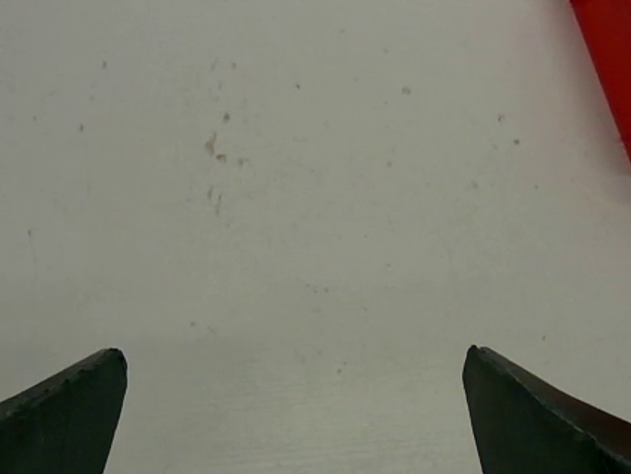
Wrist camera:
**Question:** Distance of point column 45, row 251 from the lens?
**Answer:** The camera is separated from point column 45, row 251 by 15.0 inches.

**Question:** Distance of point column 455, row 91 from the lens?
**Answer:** The camera is separated from point column 455, row 91 by 20.6 inches.

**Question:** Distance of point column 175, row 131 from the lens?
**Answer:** The camera is separated from point column 175, row 131 by 17.5 inches.

